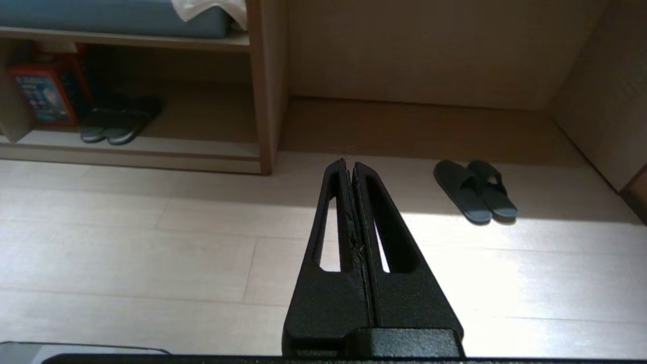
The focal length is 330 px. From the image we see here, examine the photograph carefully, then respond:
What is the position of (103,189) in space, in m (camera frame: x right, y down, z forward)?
(-0.690, 0.025, 1.006)

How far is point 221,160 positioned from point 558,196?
3.664ft

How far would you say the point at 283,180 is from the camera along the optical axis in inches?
42.44

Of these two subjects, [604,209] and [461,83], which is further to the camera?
[461,83]

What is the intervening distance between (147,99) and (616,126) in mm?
1656

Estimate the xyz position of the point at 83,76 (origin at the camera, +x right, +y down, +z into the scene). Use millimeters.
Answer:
(-835, -364, 1112)

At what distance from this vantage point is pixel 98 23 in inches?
31.43

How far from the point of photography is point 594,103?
3.943ft

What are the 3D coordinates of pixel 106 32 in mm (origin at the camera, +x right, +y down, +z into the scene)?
(-548, -375, 809)

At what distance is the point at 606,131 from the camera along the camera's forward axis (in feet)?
3.764

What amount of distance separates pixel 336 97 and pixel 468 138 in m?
0.582

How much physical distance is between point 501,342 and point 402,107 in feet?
3.229

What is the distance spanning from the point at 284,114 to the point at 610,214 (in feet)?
3.805

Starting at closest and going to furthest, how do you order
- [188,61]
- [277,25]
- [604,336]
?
[604,336] → [277,25] → [188,61]

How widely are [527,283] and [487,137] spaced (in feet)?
2.156

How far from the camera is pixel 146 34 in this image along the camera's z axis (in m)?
0.811

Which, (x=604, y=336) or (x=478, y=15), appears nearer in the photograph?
(x=604, y=336)

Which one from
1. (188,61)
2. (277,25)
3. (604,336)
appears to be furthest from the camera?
(188,61)

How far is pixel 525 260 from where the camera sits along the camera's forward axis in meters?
0.892

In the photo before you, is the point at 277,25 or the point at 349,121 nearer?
the point at 277,25

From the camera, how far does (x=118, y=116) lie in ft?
3.630

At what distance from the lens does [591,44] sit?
1.230 meters

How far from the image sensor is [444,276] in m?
0.846
